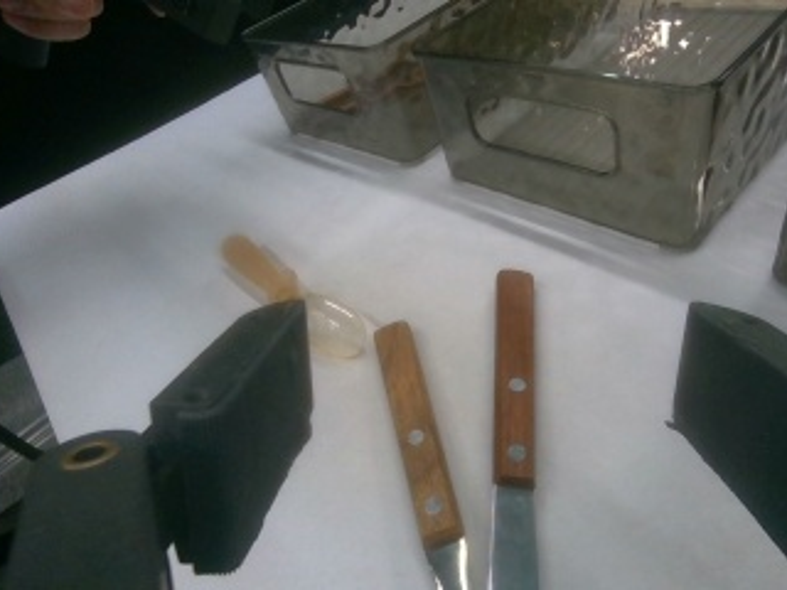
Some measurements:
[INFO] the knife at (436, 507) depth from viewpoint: 16.6 cm
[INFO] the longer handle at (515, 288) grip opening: 1.4 cm
